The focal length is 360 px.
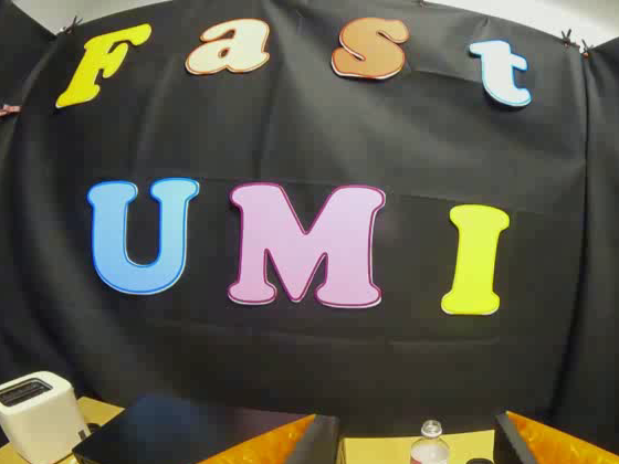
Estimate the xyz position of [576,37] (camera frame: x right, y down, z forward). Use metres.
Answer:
(0.873, -0.886, 0.873)

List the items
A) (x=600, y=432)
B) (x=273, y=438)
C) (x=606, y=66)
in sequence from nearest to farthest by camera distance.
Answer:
1. (x=273, y=438)
2. (x=600, y=432)
3. (x=606, y=66)

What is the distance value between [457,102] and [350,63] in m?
0.31

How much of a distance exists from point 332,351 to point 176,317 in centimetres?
40.2

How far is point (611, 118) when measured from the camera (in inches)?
29.07

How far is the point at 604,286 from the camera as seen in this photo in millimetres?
726

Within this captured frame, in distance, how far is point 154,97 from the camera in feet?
2.94

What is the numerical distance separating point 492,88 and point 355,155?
46.0cm

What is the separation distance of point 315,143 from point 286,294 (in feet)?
1.36

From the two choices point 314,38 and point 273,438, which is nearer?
point 273,438

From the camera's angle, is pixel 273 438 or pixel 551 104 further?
pixel 551 104

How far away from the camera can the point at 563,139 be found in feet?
2.75

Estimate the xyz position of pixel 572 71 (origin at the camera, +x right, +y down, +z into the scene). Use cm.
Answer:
(78.4, -65.0, 84.3)

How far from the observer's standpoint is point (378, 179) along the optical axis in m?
0.85

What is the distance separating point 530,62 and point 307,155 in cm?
76.9

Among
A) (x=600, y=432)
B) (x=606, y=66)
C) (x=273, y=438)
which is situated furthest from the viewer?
(x=606, y=66)

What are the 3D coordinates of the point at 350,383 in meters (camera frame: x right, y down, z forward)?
(0.084, 0.422, 0.809)

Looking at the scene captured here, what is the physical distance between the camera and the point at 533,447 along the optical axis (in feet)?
0.27

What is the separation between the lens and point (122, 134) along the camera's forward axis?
892 mm

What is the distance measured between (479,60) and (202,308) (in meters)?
1.07

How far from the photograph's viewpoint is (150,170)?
879mm

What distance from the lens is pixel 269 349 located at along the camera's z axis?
0.83 metres
